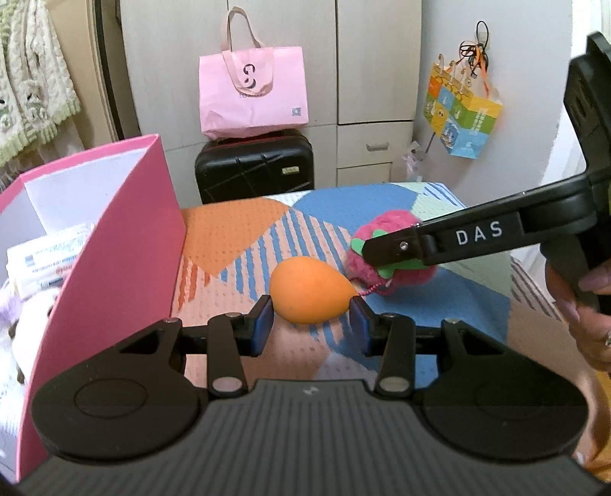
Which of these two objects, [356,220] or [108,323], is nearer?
[108,323]

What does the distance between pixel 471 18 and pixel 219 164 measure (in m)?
0.908

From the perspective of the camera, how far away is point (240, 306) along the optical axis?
0.703 feet

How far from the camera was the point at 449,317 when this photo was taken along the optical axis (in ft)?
0.652

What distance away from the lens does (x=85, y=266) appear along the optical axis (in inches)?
3.97

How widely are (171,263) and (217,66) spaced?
28.55 inches

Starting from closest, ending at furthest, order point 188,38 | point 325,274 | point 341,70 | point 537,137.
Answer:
point 325,274 < point 537,137 < point 188,38 < point 341,70

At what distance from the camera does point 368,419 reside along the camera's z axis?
0.151 feet

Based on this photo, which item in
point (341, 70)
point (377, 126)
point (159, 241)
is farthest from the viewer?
point (377, 126)

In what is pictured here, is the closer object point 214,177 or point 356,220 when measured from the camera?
point 356,220

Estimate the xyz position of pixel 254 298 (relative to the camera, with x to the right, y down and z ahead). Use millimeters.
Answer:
(-43, 50, 220)

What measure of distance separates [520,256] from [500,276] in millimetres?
626

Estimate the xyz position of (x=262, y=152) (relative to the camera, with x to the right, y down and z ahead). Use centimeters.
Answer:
(-13.1, -23.5, 77.8)

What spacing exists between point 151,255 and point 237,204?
15.3cm

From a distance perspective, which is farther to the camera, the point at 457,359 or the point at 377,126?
the point at 377,126

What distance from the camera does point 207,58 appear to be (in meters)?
0.694

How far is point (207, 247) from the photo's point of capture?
26.9 centimetres

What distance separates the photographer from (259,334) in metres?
0.112

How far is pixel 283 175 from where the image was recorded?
808 mm

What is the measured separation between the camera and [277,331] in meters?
0.197

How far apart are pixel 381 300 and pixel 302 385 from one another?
0.551 ft

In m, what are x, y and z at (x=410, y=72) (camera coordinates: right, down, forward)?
(0.393, -0.629, 0.922)

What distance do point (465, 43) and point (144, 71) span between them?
989 mm
